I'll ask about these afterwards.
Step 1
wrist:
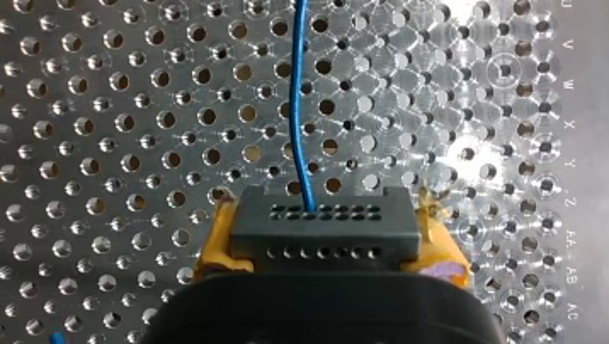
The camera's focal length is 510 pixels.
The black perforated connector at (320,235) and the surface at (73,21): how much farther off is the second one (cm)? The gap is 14.3 centimeters.
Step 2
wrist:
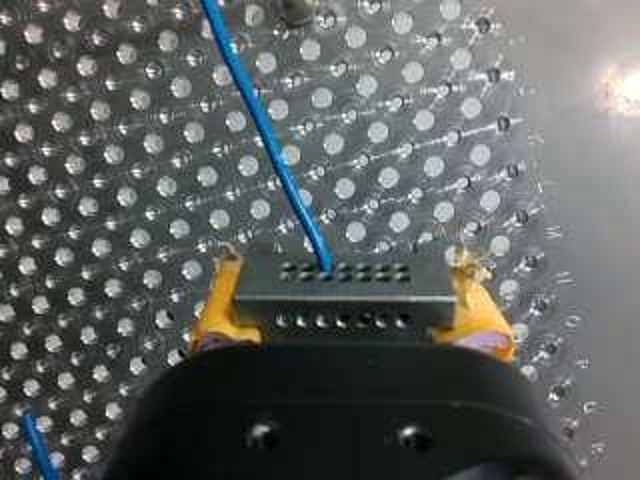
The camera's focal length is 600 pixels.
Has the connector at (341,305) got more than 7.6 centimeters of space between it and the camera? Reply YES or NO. YES
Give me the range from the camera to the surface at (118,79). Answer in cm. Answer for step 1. The camera is 25.8 centimeters from the surface at (118,79).
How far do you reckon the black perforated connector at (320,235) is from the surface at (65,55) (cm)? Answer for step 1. roughly 20.0 centimeters
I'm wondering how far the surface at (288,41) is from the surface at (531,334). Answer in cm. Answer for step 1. Roughly 20.1 centimeters in a straight line.
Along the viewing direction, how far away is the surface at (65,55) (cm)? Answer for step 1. I'd say 25.4 centimeters.
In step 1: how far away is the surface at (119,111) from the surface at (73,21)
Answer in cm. Approximately 4.7 centimeters.
